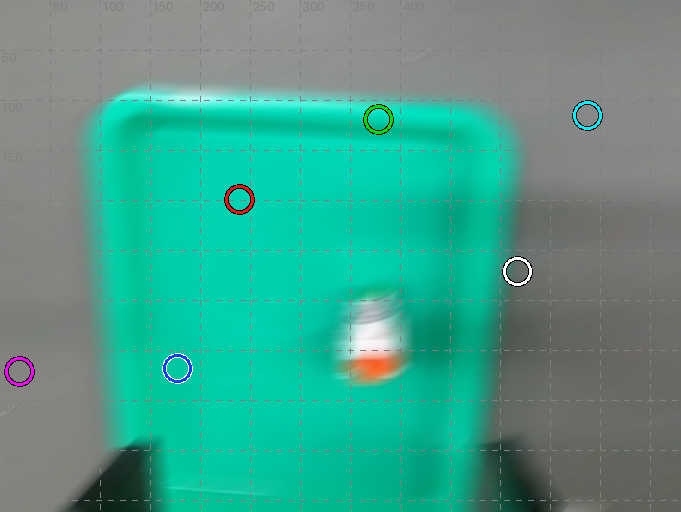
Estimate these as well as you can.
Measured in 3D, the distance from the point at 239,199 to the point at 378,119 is 4.4 inches.
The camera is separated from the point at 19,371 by 17.3 inches.
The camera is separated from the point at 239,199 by 15.4 inches.
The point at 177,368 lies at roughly 16.9 inches from the camera.
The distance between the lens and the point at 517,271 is 15.4 inches.
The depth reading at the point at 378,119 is 13.7 inches.
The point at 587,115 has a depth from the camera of 14.1 inches.
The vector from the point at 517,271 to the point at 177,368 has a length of 10.2 inches.
